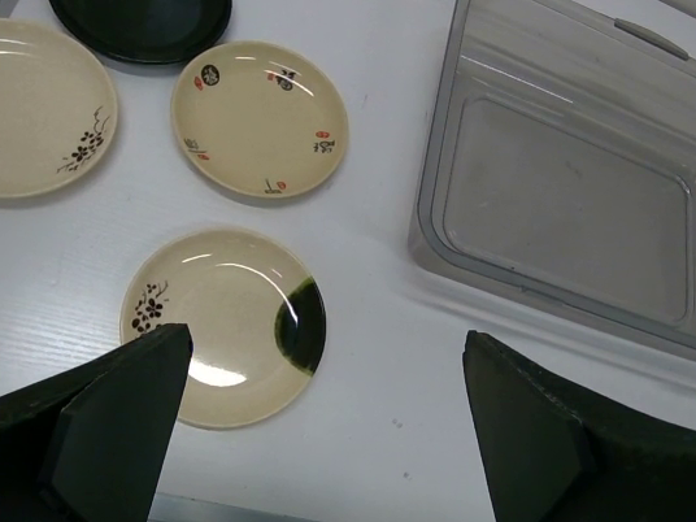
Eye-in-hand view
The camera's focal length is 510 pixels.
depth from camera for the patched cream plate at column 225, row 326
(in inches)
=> Approx. 16in
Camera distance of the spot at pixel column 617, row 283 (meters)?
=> Approx. 0.52m
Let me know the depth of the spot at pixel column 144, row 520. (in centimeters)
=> Approx. 12cm
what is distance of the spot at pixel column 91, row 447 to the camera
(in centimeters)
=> Approx. 9cm
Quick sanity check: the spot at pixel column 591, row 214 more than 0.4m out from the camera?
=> Yes
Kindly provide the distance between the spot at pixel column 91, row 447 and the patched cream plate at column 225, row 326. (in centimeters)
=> Approx. 31cm
